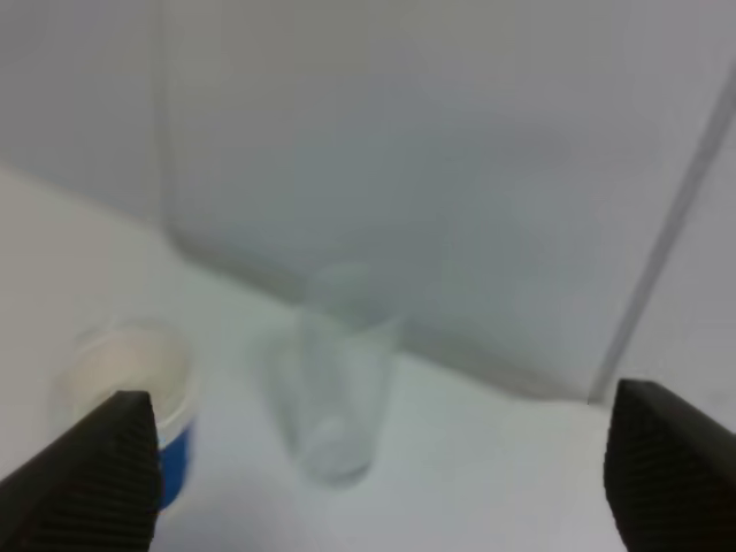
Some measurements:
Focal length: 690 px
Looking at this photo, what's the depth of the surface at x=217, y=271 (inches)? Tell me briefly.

In camera coordinates, the surface at x=217, y=271 has a depth of 24.1 in.

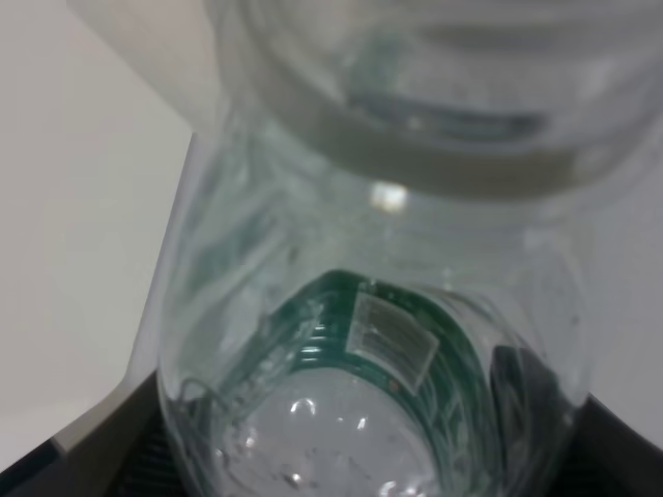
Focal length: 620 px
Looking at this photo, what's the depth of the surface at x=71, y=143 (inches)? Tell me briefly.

In camera coordinates, the surface at x=71, y=143 has a depth of 11.1 in.

